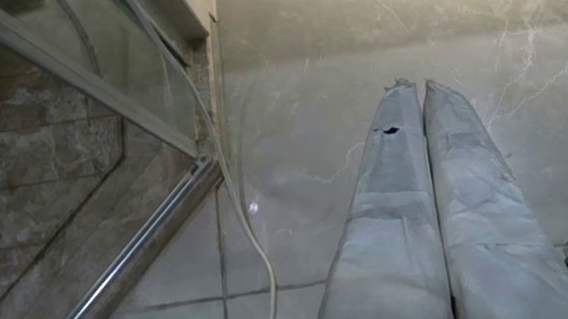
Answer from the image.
How far is it from the floor seen at (526, 35) over to the surface at (316, 224)? Round it.
Answer:
about 0.38 m
Is distance camera to the surface at (487, 52) smaller than 0.4 m? Yes or no?
Answer:
no
Find the distance between the floor seen at (526, 35) and the camera. Round it.
Answer:
about 0.72 m
